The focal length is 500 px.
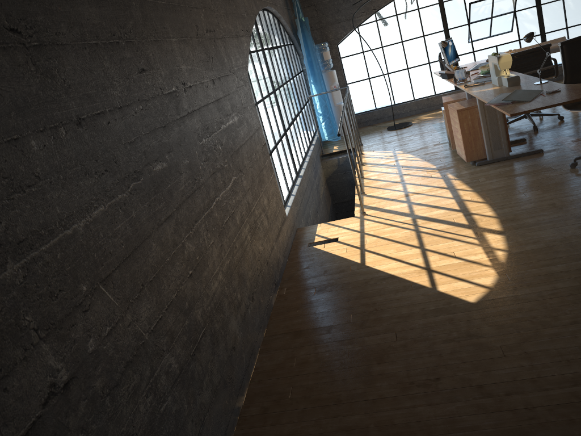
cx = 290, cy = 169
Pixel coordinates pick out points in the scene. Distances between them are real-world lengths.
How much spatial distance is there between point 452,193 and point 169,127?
110 inches

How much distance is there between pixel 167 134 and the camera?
219cm

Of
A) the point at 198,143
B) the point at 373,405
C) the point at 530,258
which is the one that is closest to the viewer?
the point at 373,405

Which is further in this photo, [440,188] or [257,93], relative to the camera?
[257,93]

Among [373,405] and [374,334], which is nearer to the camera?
[373,405]

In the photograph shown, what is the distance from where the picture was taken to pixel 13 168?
1.25 meters

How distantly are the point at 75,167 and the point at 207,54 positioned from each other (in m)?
1.67

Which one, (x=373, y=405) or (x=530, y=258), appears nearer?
(x=373, y=405)

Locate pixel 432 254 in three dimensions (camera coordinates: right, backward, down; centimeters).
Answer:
(93, -328, 56)

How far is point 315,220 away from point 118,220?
12.8ft

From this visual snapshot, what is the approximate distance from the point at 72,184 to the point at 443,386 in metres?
1.68

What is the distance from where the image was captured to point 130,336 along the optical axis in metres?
1.59

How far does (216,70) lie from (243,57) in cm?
83

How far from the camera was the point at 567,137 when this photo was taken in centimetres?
489

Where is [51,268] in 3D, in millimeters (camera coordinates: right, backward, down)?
(-623, -1307, 260)

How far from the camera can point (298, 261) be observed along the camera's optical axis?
374 centimetres

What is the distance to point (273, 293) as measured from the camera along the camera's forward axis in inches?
128

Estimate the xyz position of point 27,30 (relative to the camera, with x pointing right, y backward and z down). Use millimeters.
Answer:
(-748, -1424, -393)

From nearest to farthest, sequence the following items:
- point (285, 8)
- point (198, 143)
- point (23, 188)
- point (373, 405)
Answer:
point (23, 188) → point (373, 405) → point (198, 143) → point (285, 8)

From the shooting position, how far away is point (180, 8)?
2732 mm

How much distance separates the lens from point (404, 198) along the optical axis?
14.6ft

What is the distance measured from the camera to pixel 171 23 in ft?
8.33

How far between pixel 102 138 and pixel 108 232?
12.6 inches
